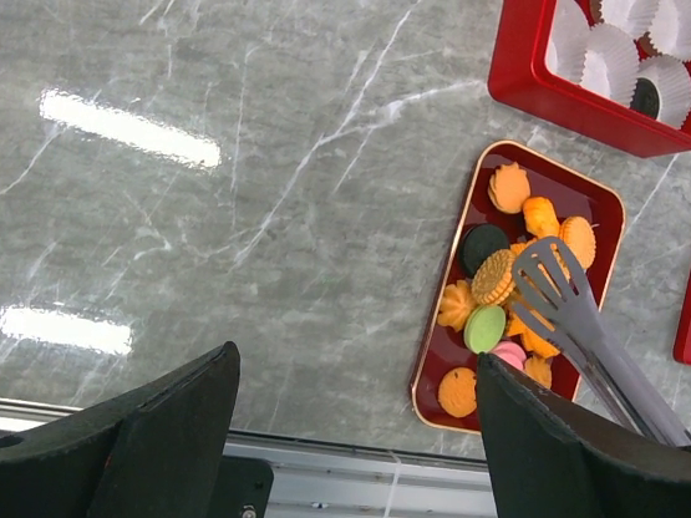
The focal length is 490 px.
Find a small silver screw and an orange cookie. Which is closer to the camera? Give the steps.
Small silver screw: at (248, 513), depth ≈ 36.2 cm
Orange cookie: at (458, 385), depth ≈ 41.2 cm
Depths: 36.2 < 41.2
Answer: small silver screw
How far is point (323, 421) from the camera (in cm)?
38.2
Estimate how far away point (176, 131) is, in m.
0.319
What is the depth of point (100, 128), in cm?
30.3
